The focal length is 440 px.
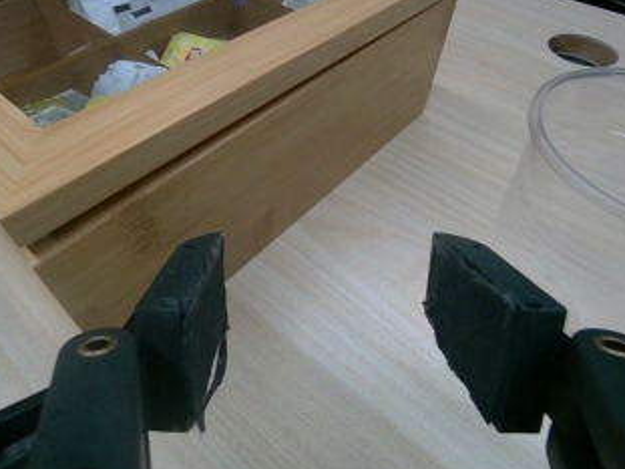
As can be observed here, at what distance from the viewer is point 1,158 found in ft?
0.35

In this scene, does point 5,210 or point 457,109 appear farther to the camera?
point 457,109

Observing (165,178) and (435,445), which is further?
(435,445)

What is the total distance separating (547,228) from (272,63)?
99 millimetres

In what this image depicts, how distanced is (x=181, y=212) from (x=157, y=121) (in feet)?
0.11

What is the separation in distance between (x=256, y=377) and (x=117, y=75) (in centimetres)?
12.7

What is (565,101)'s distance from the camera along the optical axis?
0.467 feet

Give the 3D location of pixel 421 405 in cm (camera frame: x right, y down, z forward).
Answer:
(4.1, 6.5, 16.7)

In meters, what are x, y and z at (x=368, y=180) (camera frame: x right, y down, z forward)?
(0.030, -0.030, 0.241)

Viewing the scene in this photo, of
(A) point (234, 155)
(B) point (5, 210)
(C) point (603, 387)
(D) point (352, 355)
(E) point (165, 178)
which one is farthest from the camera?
(D) point (352, 355)

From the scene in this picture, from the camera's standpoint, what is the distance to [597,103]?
0.14 metres

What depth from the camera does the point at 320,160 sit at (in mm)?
204

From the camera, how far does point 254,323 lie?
18.4cm

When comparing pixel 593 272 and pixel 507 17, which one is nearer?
pixel 593 272

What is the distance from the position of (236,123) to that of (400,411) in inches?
4.74

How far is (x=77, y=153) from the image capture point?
110 mm

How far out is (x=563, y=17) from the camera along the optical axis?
378 mm

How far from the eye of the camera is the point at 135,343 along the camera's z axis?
0.214 feet

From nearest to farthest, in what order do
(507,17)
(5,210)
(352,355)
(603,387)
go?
1. (603,387)
2. (5,210)
3. (352,355)
4. (507,17)

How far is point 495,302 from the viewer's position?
73 mm

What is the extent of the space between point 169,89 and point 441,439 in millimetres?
151

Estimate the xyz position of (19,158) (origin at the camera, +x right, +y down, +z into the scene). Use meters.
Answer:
(-0.075, -0.019, 0.106)
